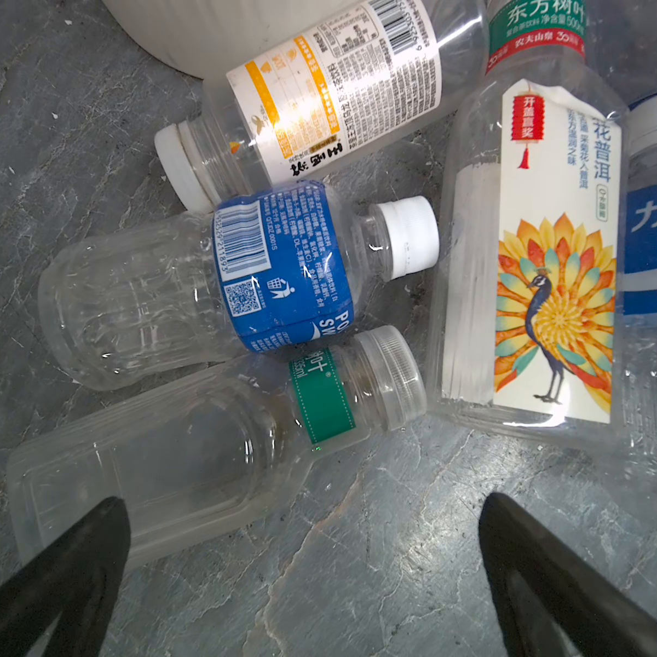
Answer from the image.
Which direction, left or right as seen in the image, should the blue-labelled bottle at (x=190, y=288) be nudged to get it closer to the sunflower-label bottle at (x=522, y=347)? Right.
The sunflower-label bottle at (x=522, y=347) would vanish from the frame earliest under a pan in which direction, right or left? Left.
